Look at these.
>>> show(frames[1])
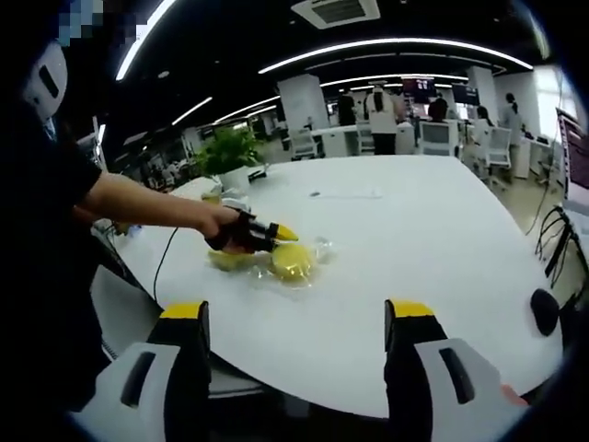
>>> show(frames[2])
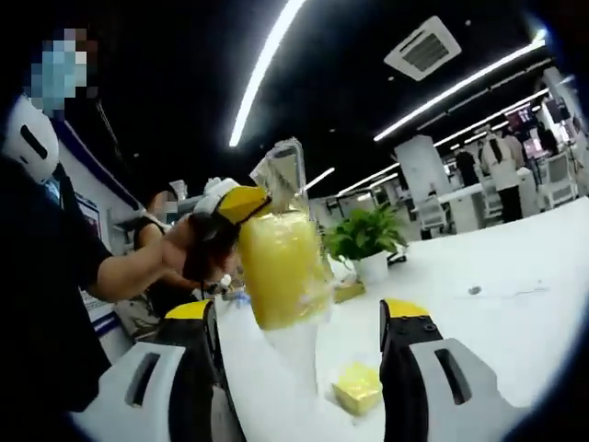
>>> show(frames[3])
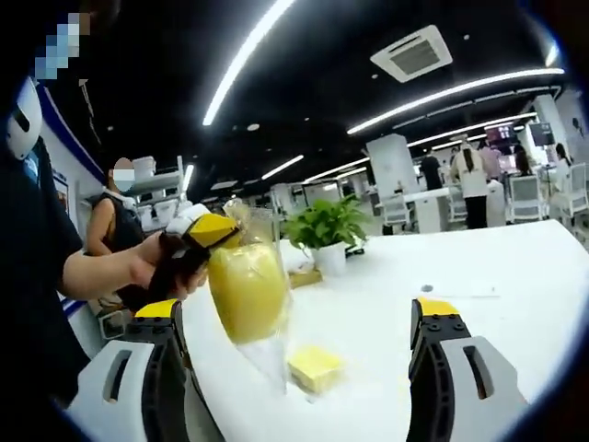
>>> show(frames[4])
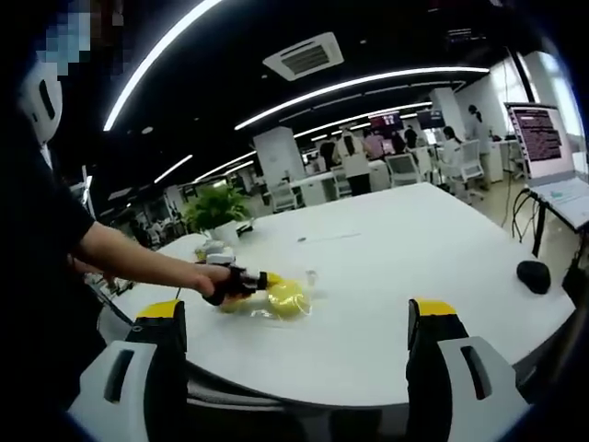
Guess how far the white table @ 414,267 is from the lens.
37.2 centimeters
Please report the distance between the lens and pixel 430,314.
7.5 centimeters
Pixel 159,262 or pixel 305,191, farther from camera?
Pixel 305,191
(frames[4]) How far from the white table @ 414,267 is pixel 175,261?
50.6 centimeters
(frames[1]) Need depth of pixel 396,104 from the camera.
210.6 centimeters
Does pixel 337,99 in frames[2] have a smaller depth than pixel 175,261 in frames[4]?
No
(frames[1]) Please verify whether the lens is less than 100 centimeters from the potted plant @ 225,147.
Yes
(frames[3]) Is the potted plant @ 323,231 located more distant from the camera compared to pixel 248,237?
Yes
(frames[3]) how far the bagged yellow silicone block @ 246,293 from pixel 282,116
376.7 centimeters
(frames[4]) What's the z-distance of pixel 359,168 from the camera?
267.6 centimeters
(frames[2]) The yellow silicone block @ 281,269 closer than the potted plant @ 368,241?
Yes
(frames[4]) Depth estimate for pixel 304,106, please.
472.8 centimeters
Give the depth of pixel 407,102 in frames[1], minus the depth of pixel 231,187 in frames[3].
-325.4 centimeters
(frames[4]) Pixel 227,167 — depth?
543.4 centimeters
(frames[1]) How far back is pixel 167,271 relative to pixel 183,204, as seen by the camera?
16.0 centimeters
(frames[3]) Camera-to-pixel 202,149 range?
366.6 centimeters
